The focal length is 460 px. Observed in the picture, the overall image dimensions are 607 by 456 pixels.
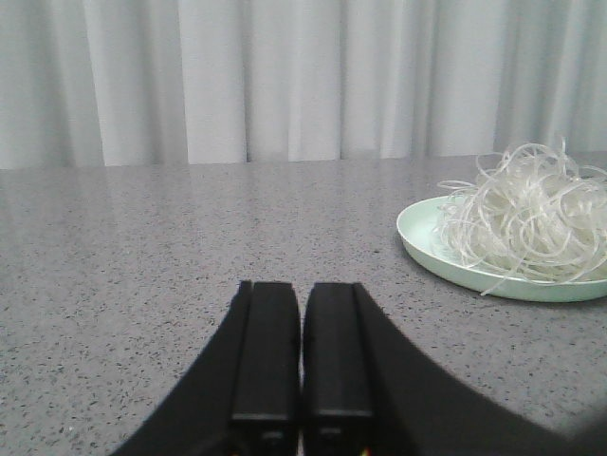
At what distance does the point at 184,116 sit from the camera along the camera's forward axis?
2.320 feet

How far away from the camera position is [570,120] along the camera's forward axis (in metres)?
0.744

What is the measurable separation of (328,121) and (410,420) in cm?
66.7

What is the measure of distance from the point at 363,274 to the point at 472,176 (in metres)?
0.331

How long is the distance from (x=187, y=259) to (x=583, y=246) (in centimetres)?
29.1

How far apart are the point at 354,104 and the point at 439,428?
27.32 inches

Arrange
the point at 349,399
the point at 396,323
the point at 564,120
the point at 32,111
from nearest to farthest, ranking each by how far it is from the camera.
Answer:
the point at 349,399
the point at 396,323
the point at 32,111
the point at 564,120

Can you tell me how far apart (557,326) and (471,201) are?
0.103 metres

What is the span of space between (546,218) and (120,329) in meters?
0.285

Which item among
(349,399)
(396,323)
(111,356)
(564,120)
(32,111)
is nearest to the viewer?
(349,399)

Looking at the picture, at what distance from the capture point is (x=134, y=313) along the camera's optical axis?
31.1 centimetres

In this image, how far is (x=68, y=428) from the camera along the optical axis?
0.711 feet

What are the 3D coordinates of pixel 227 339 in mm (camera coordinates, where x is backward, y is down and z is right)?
(-88, 25, -15)

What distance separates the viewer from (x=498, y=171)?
34.7 centimetres

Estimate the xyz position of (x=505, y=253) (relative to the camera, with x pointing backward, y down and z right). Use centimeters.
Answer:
(-32.1, 3.2, 13.8)

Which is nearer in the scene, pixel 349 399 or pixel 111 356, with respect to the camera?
pixel 349 399

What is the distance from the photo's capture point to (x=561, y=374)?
0.245m

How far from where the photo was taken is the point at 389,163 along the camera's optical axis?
69.8cm

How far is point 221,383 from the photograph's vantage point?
0.076 m

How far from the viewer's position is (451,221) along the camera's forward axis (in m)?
0.369

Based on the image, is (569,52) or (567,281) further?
(569,52)

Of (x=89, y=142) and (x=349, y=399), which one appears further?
(x=89, y=142)

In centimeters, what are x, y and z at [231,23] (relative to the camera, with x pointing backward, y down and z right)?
(-65.4, -25.7, -10.1)
